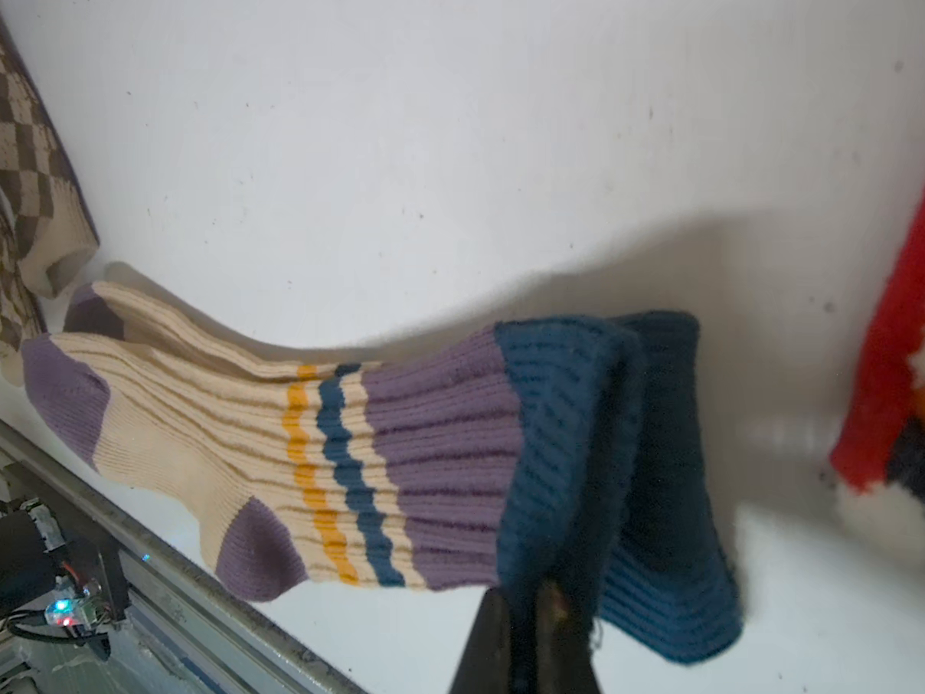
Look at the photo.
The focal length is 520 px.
**Question:** In which lateral direction, left or right, does the argyle sock at (459, 468) sit relative to the gripper?
**Answer:** left

**Question:** Determine the axial distance between the fingertips and the argyle sock at (459, 468). Round it. Say it as you would aloud.
**Answer:** two inches

